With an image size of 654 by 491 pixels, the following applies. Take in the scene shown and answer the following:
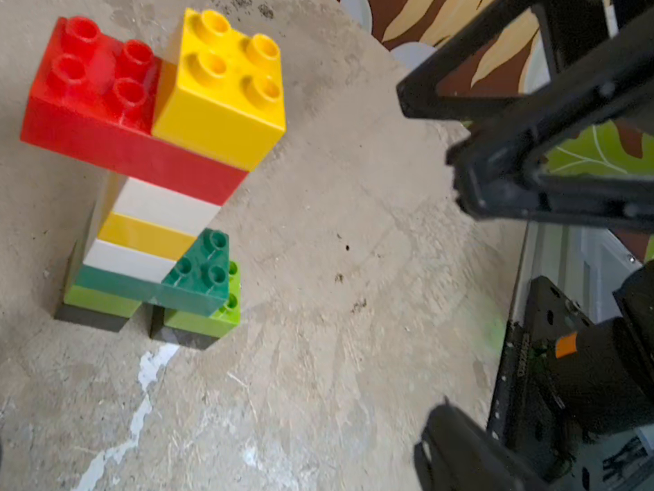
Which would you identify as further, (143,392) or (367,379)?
(367,379)

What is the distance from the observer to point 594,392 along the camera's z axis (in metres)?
0.378

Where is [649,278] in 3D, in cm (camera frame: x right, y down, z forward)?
(19.2, 1.4, 34.7)

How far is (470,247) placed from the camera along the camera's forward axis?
1.504 ft

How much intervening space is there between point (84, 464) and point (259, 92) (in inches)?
6.59

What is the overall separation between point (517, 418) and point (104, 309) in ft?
0.960

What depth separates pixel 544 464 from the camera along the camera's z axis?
36.8cm

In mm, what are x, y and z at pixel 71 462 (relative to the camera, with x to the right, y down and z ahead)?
(-106, 84, 189)

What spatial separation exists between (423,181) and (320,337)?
0.708 feet

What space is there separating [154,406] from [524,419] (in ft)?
0.861

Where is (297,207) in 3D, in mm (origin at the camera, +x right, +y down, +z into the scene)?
(-23, -26, 341)

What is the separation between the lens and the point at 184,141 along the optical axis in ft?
0.384

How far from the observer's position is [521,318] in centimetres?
45.1

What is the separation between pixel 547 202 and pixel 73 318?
19.2 centimetres

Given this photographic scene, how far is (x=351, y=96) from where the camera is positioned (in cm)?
46.0

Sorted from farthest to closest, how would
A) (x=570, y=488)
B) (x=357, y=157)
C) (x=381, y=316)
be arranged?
(x=357, y=157) > (x=570, y=488) > (x=381, y=316)

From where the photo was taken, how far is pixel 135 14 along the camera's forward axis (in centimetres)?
32.4

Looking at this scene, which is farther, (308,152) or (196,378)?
(308,152)

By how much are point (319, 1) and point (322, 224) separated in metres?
0.299

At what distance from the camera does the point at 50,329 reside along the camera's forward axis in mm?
201

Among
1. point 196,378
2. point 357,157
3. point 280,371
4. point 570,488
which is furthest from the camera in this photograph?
point 357,157

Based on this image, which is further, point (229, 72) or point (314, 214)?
point (314, 214)

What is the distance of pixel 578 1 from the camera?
0.625 ft
